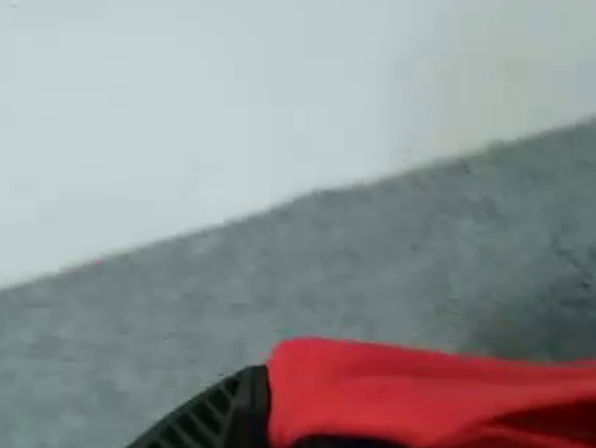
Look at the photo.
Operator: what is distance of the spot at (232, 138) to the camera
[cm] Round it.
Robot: 36 centimeters
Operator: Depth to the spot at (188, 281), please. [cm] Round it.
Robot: 40 centimeters
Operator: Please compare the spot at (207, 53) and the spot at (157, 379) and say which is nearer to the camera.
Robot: the spot at (207, 53)
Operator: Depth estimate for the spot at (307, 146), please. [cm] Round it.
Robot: 37 centimeters
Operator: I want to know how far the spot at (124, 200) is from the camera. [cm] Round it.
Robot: 40 centimeters
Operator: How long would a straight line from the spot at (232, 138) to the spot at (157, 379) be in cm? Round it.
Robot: 14 centimeters
